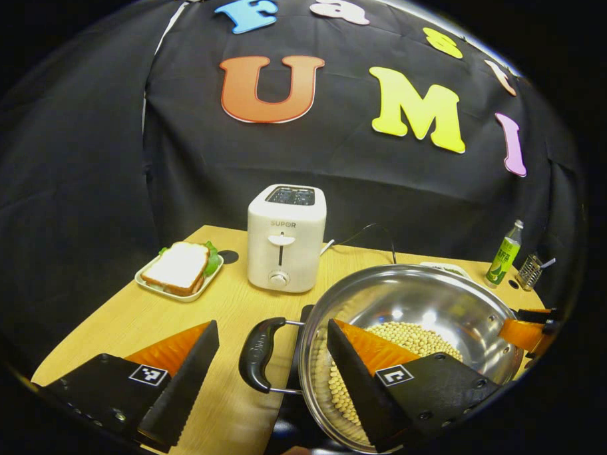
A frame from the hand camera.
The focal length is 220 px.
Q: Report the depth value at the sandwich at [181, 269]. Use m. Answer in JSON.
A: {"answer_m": 0.301}
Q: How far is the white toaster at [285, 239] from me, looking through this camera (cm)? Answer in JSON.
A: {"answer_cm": 29.4}
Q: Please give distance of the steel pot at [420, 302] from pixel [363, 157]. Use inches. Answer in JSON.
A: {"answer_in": 18.0}
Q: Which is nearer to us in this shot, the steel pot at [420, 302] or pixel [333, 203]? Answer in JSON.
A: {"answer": "steel pot at [420, 302]"}
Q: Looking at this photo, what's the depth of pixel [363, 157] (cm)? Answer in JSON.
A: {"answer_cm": 55.2}
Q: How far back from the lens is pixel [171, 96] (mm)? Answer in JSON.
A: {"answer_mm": 440}
